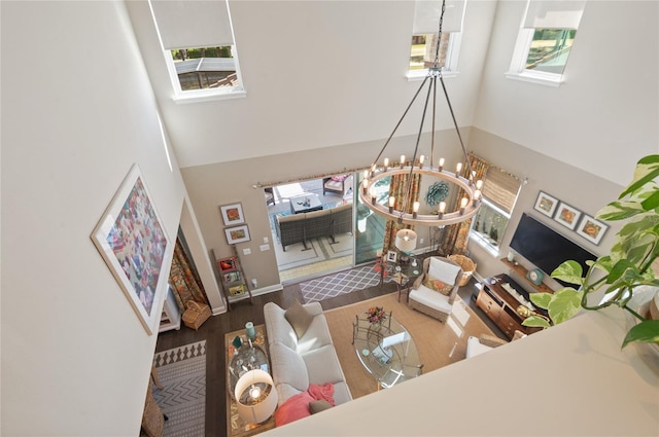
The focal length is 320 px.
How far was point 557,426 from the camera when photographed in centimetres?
62

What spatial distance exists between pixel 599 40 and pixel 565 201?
1.91 m

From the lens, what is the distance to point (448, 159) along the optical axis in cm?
585

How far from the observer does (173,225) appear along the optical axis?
3.67 metres

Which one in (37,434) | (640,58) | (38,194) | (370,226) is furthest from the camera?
(370,226)

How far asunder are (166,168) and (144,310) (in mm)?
1924

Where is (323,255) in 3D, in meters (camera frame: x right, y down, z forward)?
(-0.13, 0.83, 7.11)

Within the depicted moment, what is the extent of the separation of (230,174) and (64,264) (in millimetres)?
3339

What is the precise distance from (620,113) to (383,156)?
298cm

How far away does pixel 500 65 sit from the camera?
189 inches

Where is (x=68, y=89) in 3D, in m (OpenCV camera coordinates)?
(-1.54, -0.76, 1.88)

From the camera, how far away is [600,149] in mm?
3773

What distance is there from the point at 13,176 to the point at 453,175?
3112mm

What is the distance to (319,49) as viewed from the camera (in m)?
4.25

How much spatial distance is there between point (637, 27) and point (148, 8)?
16.8 feet

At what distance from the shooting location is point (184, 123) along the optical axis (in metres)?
4.25

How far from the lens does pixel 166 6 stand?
11.7ft

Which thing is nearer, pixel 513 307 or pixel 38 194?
pixel 38 194

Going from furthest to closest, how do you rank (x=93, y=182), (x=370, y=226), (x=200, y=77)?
(x=370, y=226) > (x=200, y=77) > (x=93, y=182)

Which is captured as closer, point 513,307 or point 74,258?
point 74,258

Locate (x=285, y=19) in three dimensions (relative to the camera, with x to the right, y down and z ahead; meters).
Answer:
(-0.54, -2.49, 3.96)

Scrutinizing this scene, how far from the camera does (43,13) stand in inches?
69.7

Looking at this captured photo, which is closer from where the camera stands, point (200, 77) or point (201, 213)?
point (200, 77)
